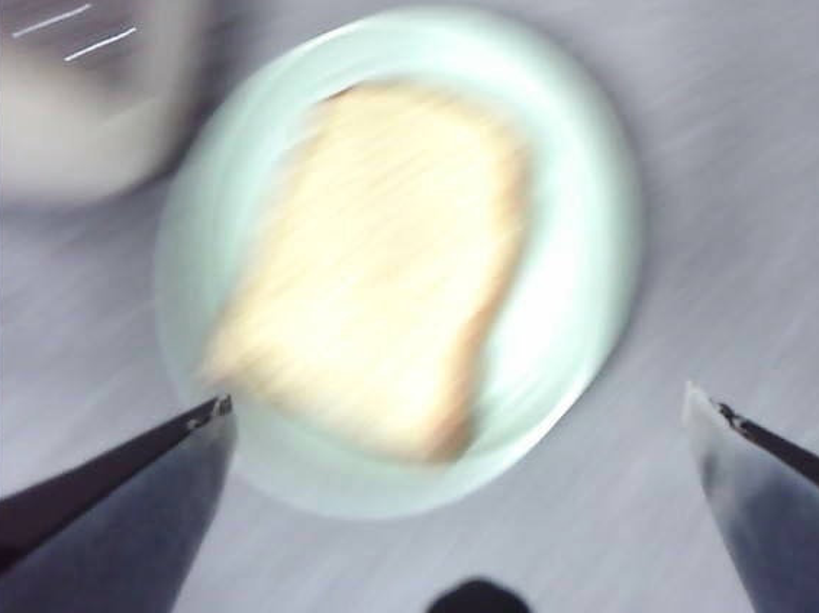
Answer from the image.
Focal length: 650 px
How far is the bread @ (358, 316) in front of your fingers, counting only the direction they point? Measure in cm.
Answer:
12.5cm from the fingertips.
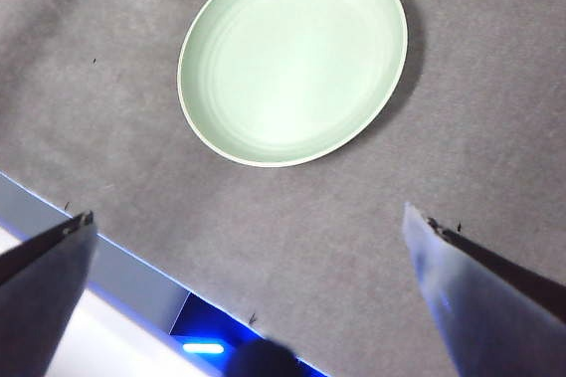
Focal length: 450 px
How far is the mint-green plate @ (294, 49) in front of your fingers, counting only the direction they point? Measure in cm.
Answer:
27.4cm from the fingertips.
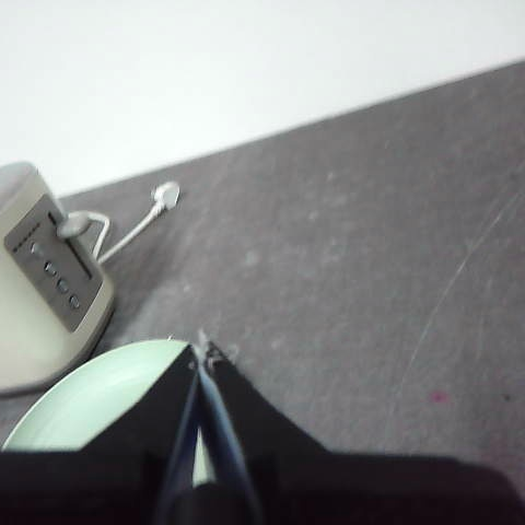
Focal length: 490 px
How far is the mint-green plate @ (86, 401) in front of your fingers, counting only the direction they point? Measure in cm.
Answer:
22.8cm from the fingertips.
